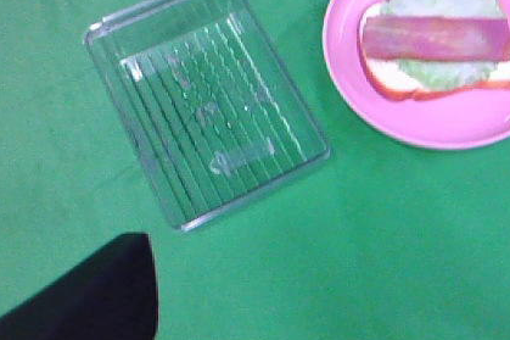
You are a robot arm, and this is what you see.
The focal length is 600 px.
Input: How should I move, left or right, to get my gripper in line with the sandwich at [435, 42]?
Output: Looks like right.
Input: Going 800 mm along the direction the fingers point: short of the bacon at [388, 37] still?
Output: no
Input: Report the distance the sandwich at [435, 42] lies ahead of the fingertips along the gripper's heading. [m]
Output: The sandwich at [435, 42]: 0.403 m.
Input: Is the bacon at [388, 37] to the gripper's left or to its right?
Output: Confirmed: right.
